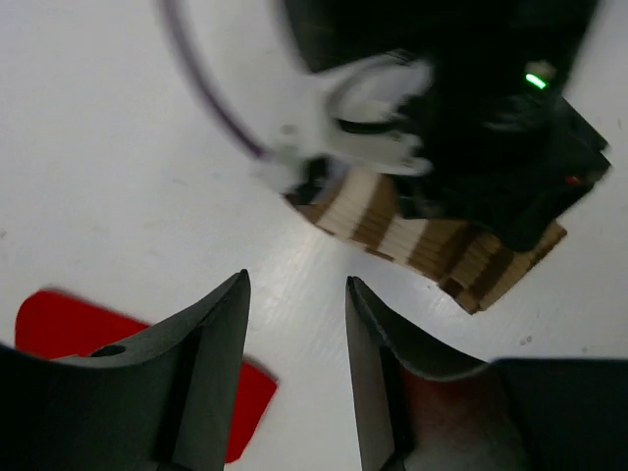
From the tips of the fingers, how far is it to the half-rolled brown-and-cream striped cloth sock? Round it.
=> 16 cm
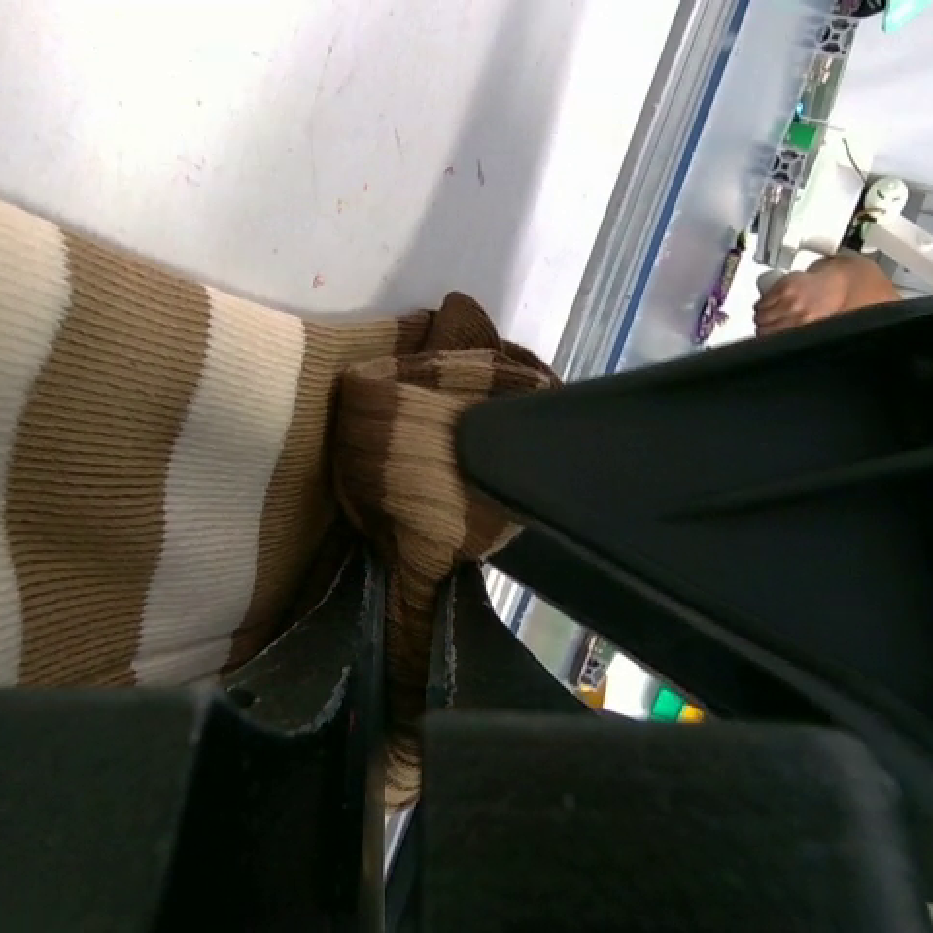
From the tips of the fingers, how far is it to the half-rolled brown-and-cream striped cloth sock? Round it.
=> 8 cm
